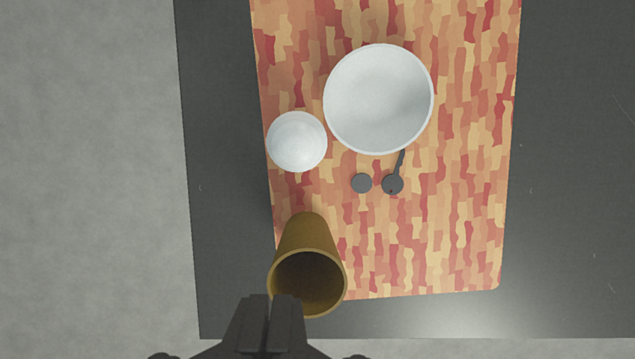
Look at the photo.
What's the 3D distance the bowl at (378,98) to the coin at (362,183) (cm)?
Approximately 9.2 cm.
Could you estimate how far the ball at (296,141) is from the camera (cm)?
It's 40.0 cm away.
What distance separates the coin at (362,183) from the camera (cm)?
I'd estimate 47.5 cm.
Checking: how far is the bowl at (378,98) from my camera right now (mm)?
I'd estimate 444 mm.
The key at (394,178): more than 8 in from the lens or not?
Yes.
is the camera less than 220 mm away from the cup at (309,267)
No.
